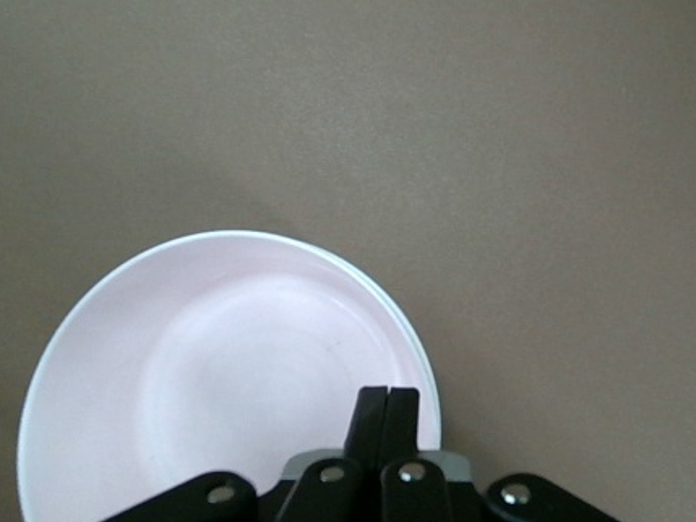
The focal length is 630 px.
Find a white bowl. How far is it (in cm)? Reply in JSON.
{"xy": [224, 350], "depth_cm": 22.2}
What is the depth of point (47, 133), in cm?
23.5
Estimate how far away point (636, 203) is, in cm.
24.9
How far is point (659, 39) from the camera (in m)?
0.258
